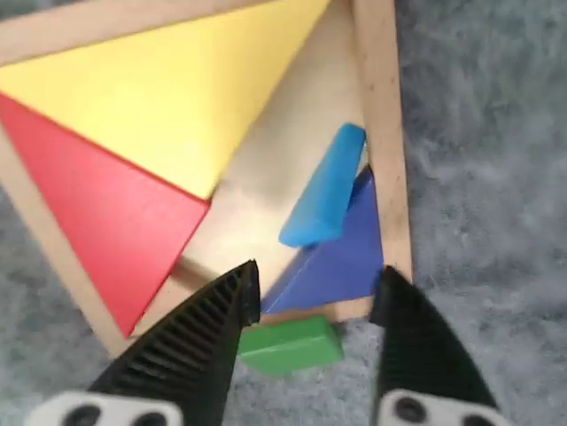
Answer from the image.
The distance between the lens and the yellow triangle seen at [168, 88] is 13 centimetres.
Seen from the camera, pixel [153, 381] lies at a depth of 8 centimetres.
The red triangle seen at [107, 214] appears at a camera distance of 14 centimetres.
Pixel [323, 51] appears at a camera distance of 12 centimetres.
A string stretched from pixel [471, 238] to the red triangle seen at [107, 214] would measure 13 centimetres.
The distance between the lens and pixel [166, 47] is 12 centimetres.
